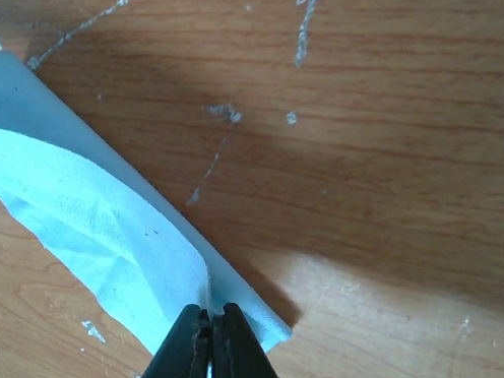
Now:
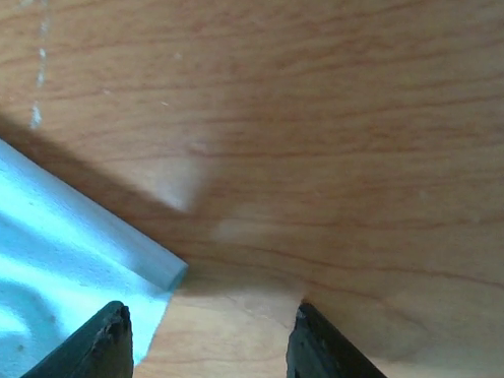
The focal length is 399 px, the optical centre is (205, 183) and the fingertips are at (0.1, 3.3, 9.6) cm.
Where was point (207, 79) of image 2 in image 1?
[343, 214]
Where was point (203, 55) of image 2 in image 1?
[345, 197]
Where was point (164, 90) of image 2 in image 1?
[306, 211]
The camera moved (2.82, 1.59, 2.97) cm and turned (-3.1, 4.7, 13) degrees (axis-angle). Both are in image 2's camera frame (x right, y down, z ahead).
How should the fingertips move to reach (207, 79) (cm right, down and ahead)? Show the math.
Same point in image 1: (343, 214)
Lens distortion: small
Without the rotation = (343, 214) rotated by (3.1, -4.7, -13) degrees = (308, 165)
Parallax in x = 308 - 207 = 101 px
Pixels from centre = 308 - 205 = 103 px
Depth = (focal length · move right - pixels from centre · move ahead) / parallax = (399 · 2.82 - 103 · 2.97) / 101 = (1125.18 - 305.91) / 101 = 819.27 / 101 = 8.1 cm
Right of the camera = (x - centre x) · depth / focal length = (207 - 205) · 8.1 / 399 = 0.0 cm
Down from the camera = (y - centre y) · depth / focal length = (79 - 183) · 8.1 / 399 = -2.1 cm
From the fingertips = (right, down, depth) - fingertips = (0.0, -2.1, 8.1) - (0.1, 3.3, 9.6) = (-0.1, -5.4, -1.5) cm
Between the fingers? no
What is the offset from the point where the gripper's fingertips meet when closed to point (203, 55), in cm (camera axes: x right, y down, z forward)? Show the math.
Same point in image 1: (345, 197)
Lens distortion: small
Without the rotation = (345, 197) rotated by (3.1, -4.7, -13) degrees = (307, 148)
Parallax in x = 307 - 203 = 104 px
Pixels from centre = 307 - 205 = 102 px
Depth = (focal length · move right - pixels from centre · move ahead) / parallax = (399 · 2.82 - 102 · 2.97) / 104 = (1125.18 - 302.94) / 104 = 822.24 / 104 = 7.9 cm
Right of the camera = (x - centre x) · depth / focal length = (203 - 205) · 7.9 / 399 = 0.0 cm
Down from the camera = (y - centre y) · depth / focal length = (55 - 183) · 7.9 / 399 = -2.5 cm
From the fingertips = (right, down, depth) - fingertips = (0.0, -2.5, 7.9) - (0.1, 3.3, 9.6) = (-0.1, -5.8, -1.7) cm
Between the fingers? no
